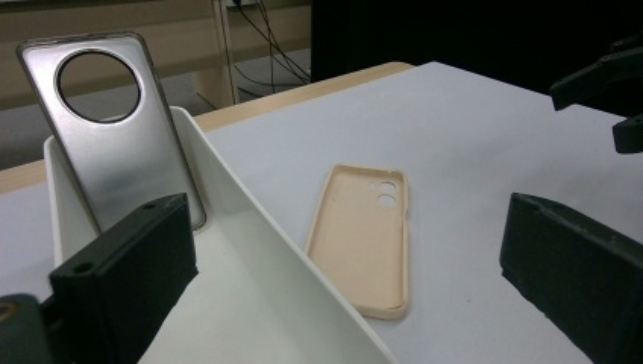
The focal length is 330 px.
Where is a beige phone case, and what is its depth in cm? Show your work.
Position in the image: (355, 247)
Edge pixels: (308, 241), (407, 241)
Span in pixels = 407 - 308 = 99 px
True span ≈ 8.6 cm
Distance = focal length · true span / span in pixels = 330 · 8.6 / 99 = 28.7 cm
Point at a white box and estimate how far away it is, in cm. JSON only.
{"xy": [260, 313], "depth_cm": 23.1}
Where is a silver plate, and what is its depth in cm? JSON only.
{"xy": [123, 152], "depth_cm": 25.3}
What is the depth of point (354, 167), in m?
0.367
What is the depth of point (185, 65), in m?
1.570
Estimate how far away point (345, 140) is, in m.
0.428
